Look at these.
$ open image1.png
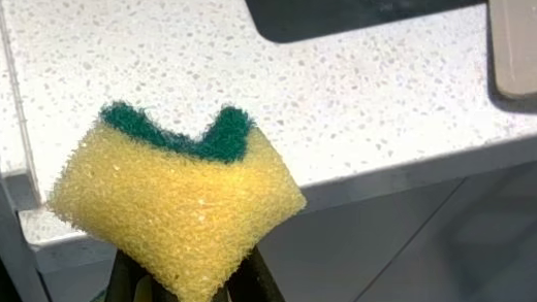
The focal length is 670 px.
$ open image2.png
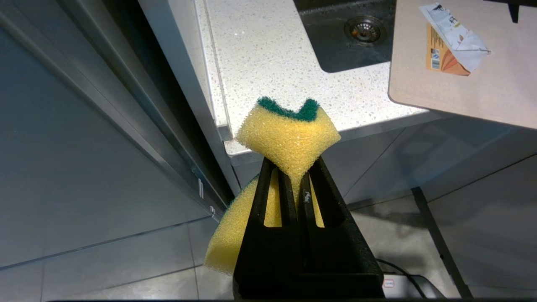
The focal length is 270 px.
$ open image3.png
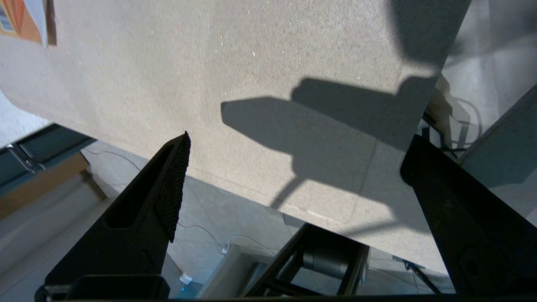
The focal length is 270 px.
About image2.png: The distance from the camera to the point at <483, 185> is 79.5 cm.
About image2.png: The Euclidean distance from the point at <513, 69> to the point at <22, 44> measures 57.2 cm.
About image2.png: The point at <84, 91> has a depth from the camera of 17.6 cm.
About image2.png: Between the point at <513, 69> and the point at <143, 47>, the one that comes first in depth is the point at <143, 47>.
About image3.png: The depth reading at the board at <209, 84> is 13.5 cm.
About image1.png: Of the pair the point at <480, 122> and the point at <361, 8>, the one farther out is the point at <361, 8>.
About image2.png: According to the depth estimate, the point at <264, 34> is 44.2 cm from the camera.
